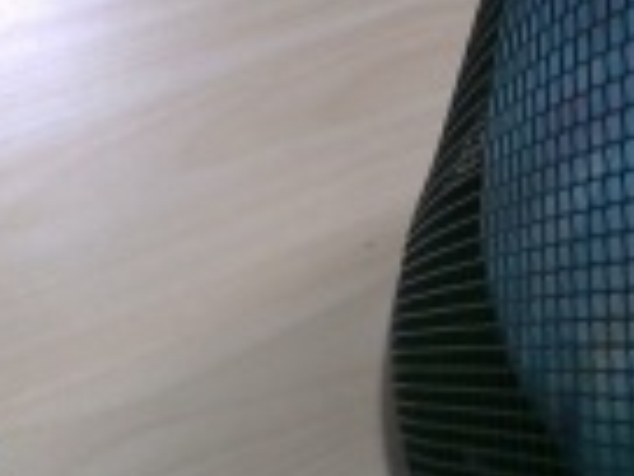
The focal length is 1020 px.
What is the depth separation between the surface at (389, 263) and the surface at (370, 16), the farther of the two?
=> About 62 mm.
How far off is the surface at (235, 371) from the surface at (370, 16)?
=> About 136 mm, straight-line.
At what distance from the camera does the surface at (351, 170) appear?
=> 266 mm or so.
i need the depth for the surface at (53, 91)
=> Roughly 263 mm from the viewpoint.
the camera and the surface at (202, 221) more than 400 mm apart? Return a boolean.
=> false
So how far away from us is the surface at (375, 347) in this picture?
=> The depth is 231 mm.
Find the distance between the surface at (389, 263) and the surface at (53, 91).
=> ~99 mm
quick q: the surface at (235, 371) under 300 mm from the cam? Return a boolean.
=> true
